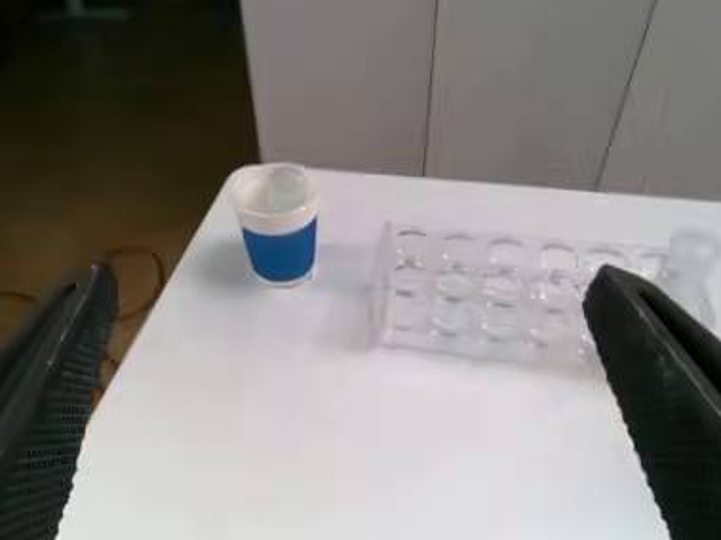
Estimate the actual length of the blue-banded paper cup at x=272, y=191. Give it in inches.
4.3 inches

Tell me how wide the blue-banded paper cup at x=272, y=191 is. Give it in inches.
2.4 inches

